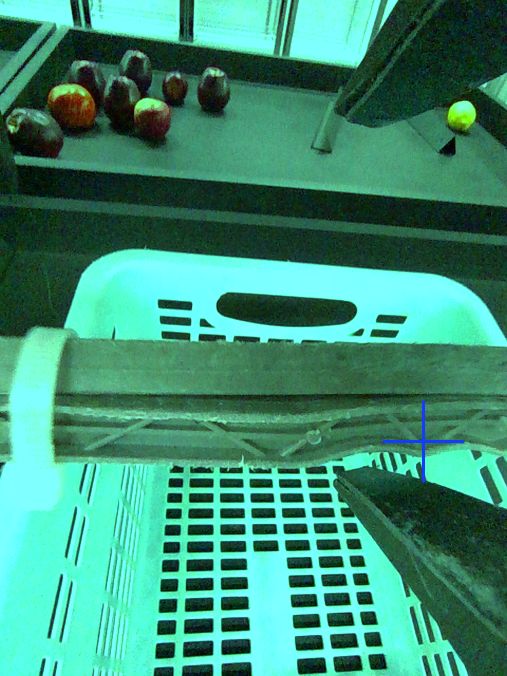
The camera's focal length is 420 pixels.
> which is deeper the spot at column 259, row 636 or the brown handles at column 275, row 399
the spot at column 259, row 636
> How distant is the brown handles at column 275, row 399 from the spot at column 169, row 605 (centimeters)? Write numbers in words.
twenty-nine centimetres
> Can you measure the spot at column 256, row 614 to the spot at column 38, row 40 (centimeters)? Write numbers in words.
one hundred twenty-one centimetres
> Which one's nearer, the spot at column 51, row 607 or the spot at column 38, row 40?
the spot at column 51, row 607
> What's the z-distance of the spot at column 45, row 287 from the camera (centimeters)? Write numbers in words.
fifty-three centimetres
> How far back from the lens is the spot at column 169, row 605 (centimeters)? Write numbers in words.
thirty-one centimetres
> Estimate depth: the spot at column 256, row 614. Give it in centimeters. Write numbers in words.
thirty-two centimetres
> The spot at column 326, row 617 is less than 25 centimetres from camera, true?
no
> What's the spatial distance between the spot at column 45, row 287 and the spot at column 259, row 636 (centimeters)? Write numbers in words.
forty-five centimetres
